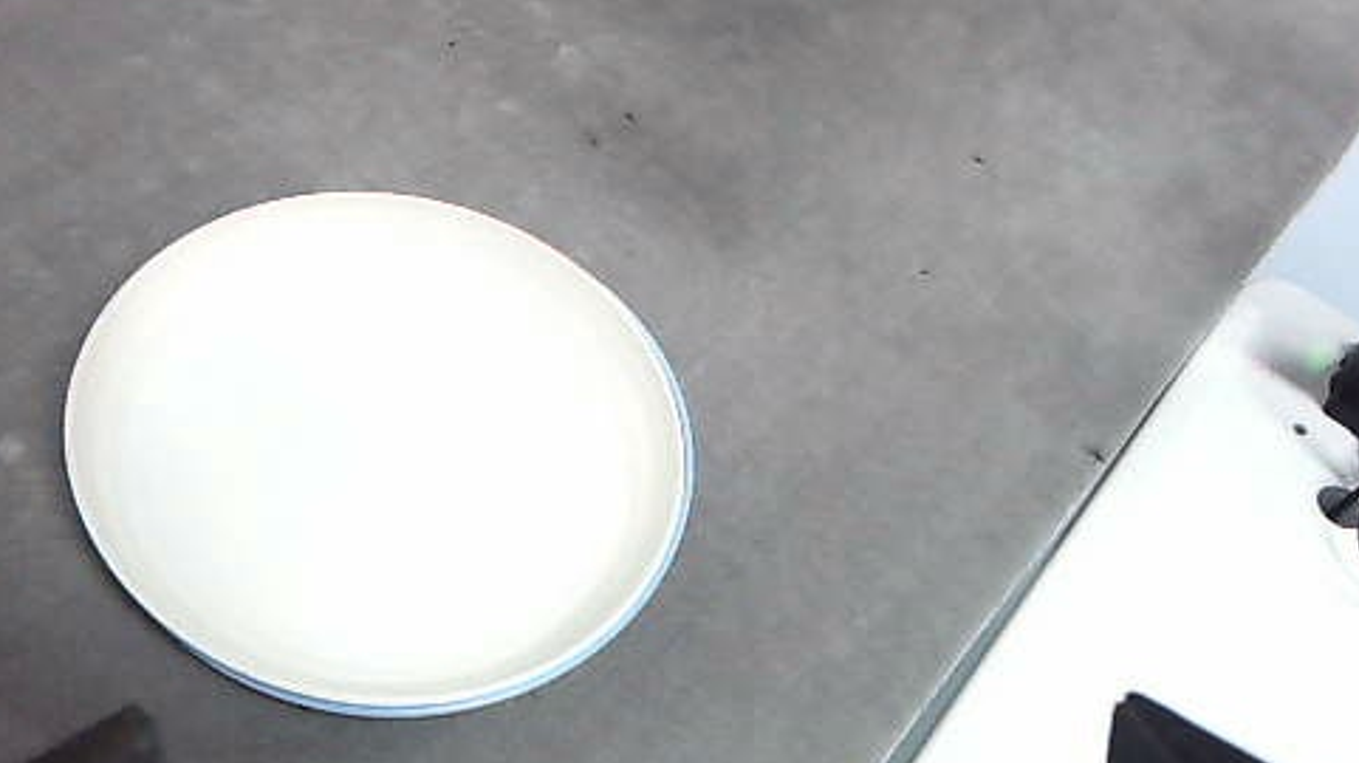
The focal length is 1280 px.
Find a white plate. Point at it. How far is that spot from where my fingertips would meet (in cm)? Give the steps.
Where the fingertips would meet: at (650, 736), depth ≈ 12.3 cm
White plate: at (382, 447), depth ≈ 45.6 cm
Forward = object depth - fingertip depth = 45.6 - 12.3 = 33.3 cm
Right of the fingertips ≈ -9.3 cm
Down from the fingertips ≈ -2.3 cm
Distance = √(forward² + right² + down²) = √(33.3² + (-9.3)² + (-2.3)²) = 34.7 cm
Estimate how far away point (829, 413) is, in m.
0.506
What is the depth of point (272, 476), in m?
0.445
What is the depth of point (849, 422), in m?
0.505
